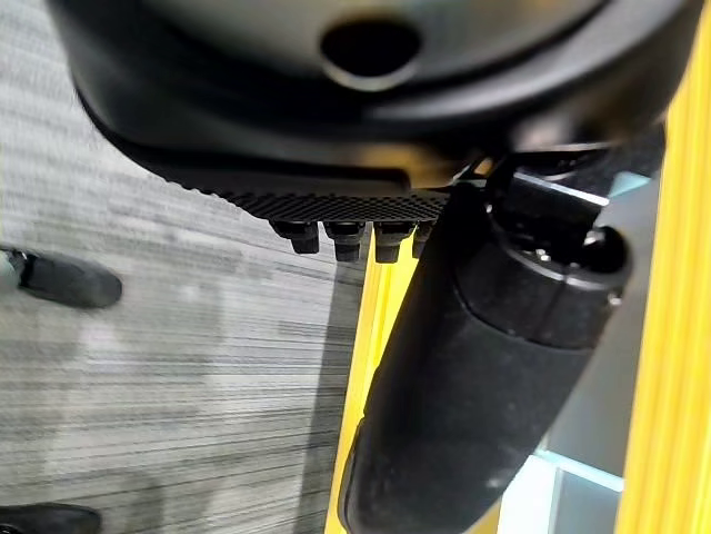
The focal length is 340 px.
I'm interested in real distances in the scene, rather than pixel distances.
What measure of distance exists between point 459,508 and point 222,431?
0.603 meters

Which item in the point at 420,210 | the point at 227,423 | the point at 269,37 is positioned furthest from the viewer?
the point at 227,423

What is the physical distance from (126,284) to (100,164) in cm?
17.6

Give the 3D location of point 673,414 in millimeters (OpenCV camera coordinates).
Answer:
(225, 100, 249)

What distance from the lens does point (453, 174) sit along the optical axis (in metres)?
0.062

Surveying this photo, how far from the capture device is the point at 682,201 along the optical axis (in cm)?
26.6

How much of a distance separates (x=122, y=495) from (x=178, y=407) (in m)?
0.138

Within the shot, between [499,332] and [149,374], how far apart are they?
0.599m

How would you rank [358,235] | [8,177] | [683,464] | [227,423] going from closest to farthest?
1. [358,235]
2. [683,464]
3. [8,177]
4. [227,423]

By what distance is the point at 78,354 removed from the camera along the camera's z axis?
1.555 ft

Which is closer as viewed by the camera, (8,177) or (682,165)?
(682,165)

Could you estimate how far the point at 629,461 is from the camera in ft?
0.895

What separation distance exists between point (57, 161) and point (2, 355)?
10.51 inches

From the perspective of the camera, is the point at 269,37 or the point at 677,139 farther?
the point at 677,139

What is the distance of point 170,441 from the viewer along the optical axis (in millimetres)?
531

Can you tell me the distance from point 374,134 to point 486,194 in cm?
2.3

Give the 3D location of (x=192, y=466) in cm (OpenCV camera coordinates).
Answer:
(-29.2, 30.4, 55.0)

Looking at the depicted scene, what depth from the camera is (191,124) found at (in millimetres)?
53

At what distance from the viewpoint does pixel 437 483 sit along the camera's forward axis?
0.076 m

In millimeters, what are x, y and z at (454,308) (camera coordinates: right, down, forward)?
(15, 5, 61)

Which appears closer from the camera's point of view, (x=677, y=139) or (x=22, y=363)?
(x=677, y=139)

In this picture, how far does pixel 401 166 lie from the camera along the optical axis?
6.0 cm

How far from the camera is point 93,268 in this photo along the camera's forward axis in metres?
0.474
